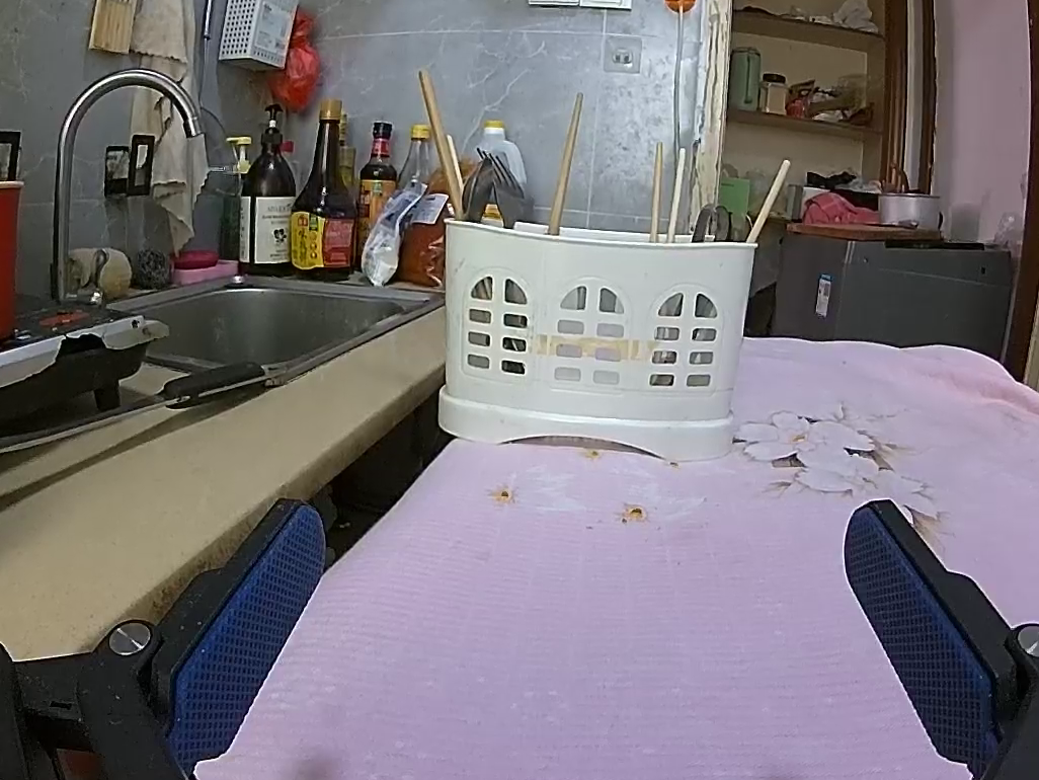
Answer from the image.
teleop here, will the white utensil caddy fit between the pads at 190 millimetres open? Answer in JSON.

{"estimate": true}

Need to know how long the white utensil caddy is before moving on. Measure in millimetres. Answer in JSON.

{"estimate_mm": 170}

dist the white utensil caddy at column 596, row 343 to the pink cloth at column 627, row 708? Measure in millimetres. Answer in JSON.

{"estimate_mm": 211}

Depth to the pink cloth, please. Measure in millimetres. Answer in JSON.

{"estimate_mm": 155}

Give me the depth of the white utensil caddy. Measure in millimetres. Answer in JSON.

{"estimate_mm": 340}

